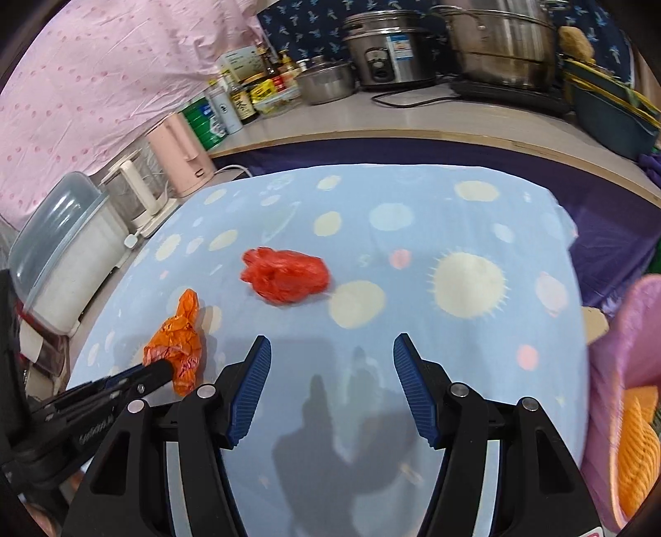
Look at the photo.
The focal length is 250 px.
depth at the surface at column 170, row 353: 163 millimetres
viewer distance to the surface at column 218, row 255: 309 millimetres
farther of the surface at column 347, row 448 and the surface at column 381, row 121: the surface at column 381, row 121
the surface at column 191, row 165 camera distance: 595 millimetres
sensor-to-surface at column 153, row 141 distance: 505 millimetres
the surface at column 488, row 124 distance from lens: 300 millimetres
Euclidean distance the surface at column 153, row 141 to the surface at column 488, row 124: 788 millimetres
